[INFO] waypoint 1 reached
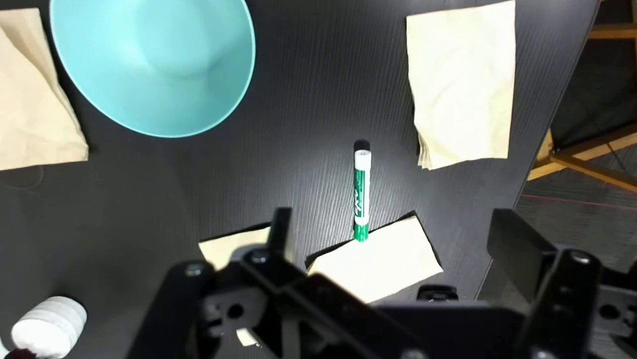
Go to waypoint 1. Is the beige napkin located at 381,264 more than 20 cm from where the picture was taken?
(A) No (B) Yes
B
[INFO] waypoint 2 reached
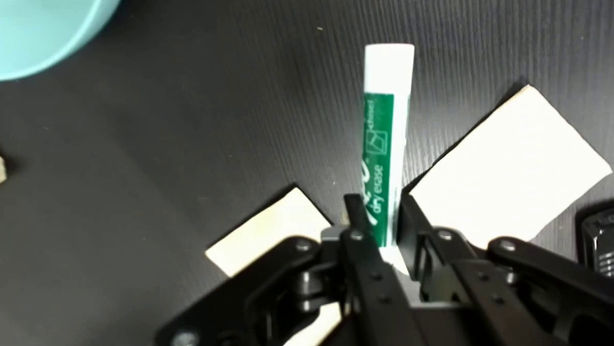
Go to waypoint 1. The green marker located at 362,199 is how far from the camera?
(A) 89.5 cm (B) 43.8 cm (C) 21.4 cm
B
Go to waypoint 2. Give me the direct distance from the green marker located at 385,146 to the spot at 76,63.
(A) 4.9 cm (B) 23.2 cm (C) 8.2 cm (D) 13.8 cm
B
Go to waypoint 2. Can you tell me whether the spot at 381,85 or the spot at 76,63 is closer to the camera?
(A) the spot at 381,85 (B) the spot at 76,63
A
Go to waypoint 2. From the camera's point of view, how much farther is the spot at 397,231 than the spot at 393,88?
2.1 cm
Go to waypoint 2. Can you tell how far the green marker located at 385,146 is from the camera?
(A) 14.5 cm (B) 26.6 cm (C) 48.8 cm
A
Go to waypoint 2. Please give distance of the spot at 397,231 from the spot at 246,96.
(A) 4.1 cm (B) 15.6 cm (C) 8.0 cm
B
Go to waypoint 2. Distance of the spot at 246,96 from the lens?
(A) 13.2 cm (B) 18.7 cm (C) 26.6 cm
C
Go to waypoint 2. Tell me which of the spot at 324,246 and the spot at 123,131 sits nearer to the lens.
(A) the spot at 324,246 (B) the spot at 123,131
A
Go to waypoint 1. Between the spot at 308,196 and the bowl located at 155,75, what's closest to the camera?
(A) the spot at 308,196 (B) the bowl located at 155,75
B
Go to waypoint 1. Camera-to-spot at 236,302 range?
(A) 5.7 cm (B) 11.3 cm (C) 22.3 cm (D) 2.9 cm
B
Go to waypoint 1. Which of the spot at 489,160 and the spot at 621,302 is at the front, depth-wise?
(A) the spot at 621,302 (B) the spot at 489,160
A
